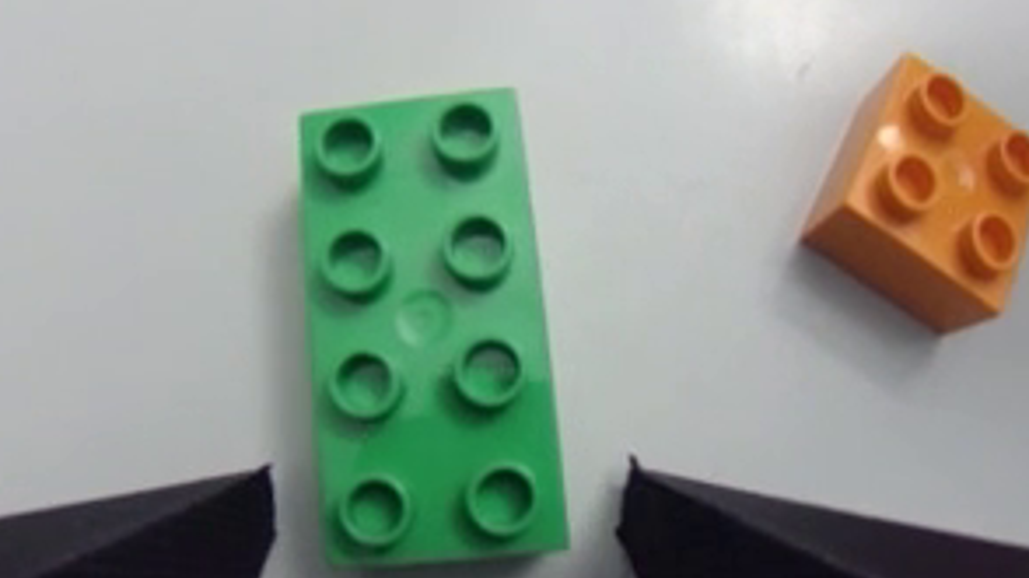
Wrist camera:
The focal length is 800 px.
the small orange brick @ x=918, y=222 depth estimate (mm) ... 101
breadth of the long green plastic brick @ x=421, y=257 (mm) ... 31
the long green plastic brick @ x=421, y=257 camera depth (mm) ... 105
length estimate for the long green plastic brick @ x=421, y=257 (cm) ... 6.2
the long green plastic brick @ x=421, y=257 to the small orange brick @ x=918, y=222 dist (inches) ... 2.8
